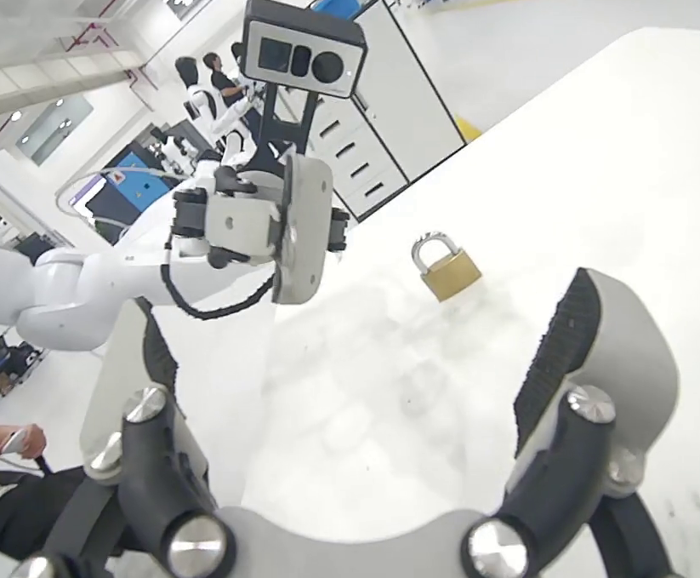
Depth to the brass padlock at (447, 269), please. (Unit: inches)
Approximately 13.9 inches.
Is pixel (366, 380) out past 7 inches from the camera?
Yep
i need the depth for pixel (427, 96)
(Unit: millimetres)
The camera is 2189 millimetres from pixel (427, 96).
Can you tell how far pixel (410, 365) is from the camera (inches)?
13.2 inches, roughly.
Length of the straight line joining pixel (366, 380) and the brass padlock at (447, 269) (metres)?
I get 0.119 metres.
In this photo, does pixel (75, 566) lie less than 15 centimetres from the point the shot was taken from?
Yep
